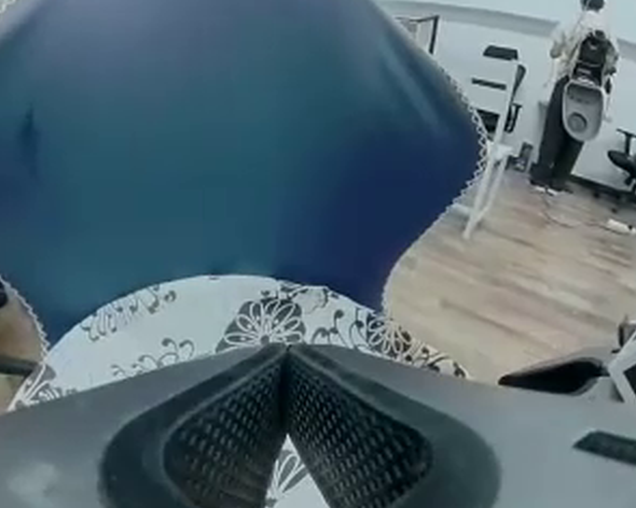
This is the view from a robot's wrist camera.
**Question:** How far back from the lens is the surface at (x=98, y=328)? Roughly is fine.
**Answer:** 25cm

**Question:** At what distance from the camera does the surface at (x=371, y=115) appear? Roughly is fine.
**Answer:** 27cm

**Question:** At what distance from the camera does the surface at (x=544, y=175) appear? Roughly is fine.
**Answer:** 241cm

